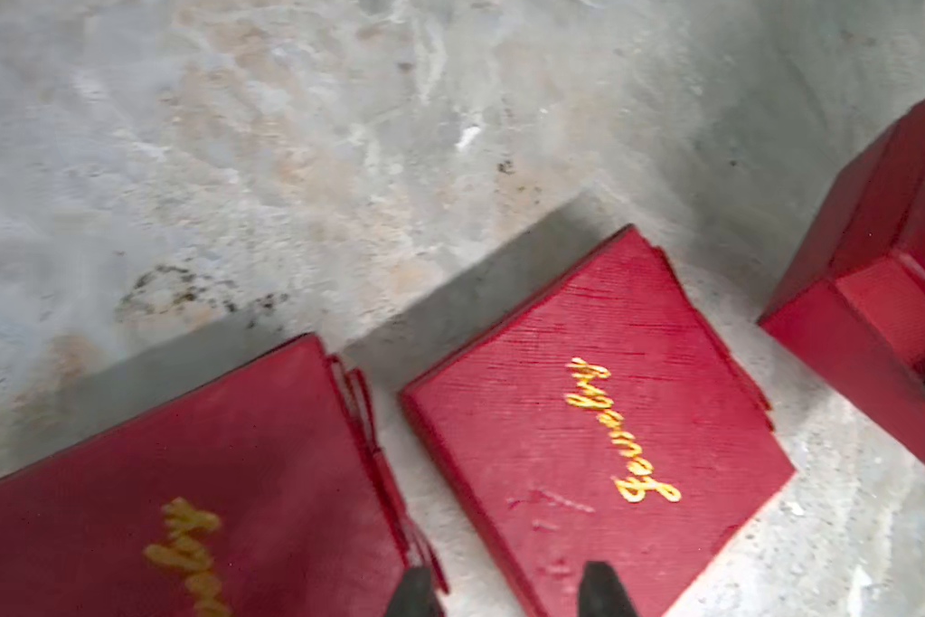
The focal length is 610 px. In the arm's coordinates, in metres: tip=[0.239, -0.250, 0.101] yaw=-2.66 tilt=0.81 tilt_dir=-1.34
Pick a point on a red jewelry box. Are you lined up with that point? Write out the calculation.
Red jewelry box: pixel (592, 422)
Where the gripper would land if it went straight down: (424, 519)
Error right in the image ≈ 0.041 m
Error up in the image ≈ 0.025 m
Image right, in the arm's axes = (cos(yaw), sin(yaw)) = (cos(-2.66), sin(-2.66)) = (-0.886, -0.463)
Image up, in the arm's axes = (-sin(yaw), cos(yaw)) = (0.463, -0.886)
Move = error right × image right + error up × image up = 0.041 × (-0.886, -0.463) + 0.025 × (0.463, -0.886) = (-0.025, -0.041) m
Target = tip + move = (0.239, -0.250) + (-0.025, -0.041) = (0.214, -0.291) m
Length of the move = √((-0.025)² + (-0.041)²) = 0.048 m
Lined up (within 0.02 m)? 0.048 ≥ 0.02, so no
